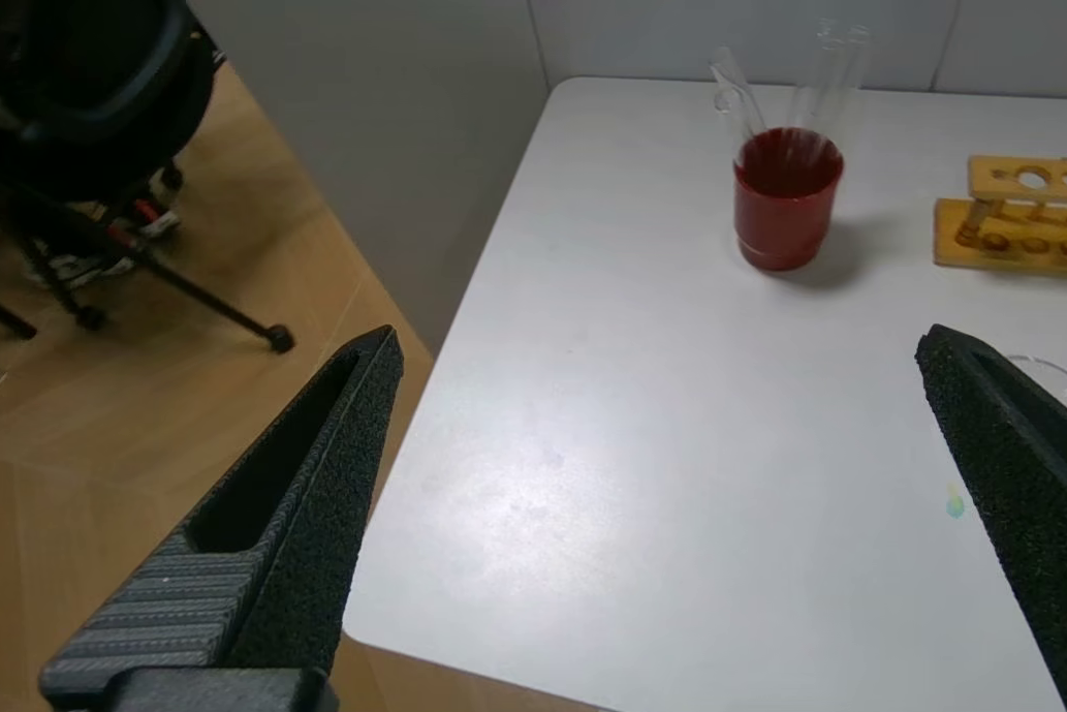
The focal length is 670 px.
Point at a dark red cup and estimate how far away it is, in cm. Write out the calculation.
Location: (792, 163)
Endpoints: (763, 269), (798, 129)
Apparent span = sqrt((798 - 763)^2 + (269 - 129)^2) = 144 px
Physical span: about 11.3 cm
Depth = focal length * physical span / apparent span = 670 * 11.3 / 144 = 52.6 cm
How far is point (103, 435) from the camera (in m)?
1.554
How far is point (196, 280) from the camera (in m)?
1.788
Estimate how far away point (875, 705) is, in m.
0.394
